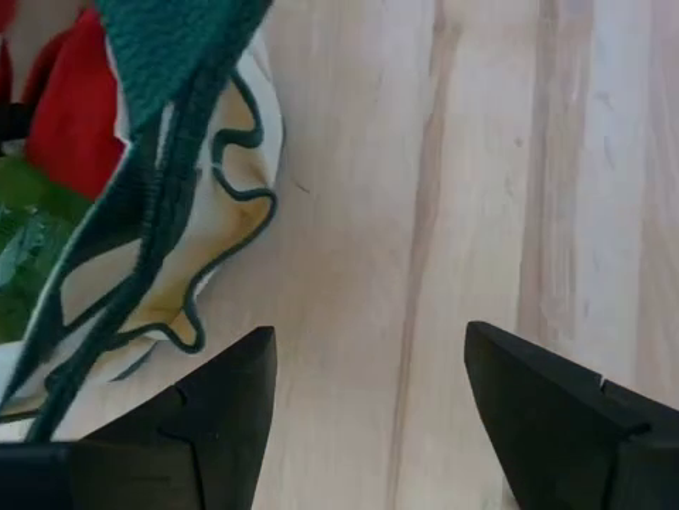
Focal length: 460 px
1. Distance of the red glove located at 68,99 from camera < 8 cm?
no
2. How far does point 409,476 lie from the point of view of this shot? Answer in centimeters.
19.2
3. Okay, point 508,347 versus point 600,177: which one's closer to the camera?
point 508,347
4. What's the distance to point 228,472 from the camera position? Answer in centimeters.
7.1
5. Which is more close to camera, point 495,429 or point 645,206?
point 495,429
